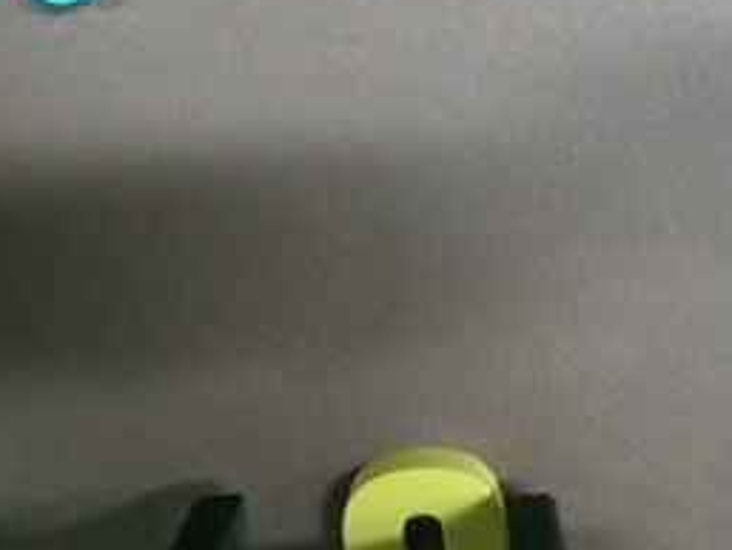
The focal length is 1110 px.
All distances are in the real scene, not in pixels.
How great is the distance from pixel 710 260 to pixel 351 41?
0.198ft

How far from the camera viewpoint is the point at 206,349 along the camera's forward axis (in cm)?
16.8

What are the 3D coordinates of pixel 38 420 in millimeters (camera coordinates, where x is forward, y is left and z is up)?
(173, 49, -21)

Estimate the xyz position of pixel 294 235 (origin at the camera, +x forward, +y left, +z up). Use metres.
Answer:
(0.162, 0.010, 0.006)

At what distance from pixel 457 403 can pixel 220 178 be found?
0.048 metres

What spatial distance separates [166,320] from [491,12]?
66 mm

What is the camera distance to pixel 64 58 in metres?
0.160

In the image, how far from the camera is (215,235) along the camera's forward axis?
0.163m

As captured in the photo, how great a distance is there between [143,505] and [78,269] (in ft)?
0.123

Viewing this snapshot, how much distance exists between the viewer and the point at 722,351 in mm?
159

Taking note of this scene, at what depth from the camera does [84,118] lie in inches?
6.36

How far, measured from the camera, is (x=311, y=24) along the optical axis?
15.5 centimetres

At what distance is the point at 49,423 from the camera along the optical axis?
0.568ft

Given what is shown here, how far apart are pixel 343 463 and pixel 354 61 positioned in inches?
2.35

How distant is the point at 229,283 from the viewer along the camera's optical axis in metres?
0.165

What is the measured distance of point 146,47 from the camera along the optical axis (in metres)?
0.158

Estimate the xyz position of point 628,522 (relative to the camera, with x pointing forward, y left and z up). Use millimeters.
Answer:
(167, -39, -37)

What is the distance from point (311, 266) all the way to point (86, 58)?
44 millimetres
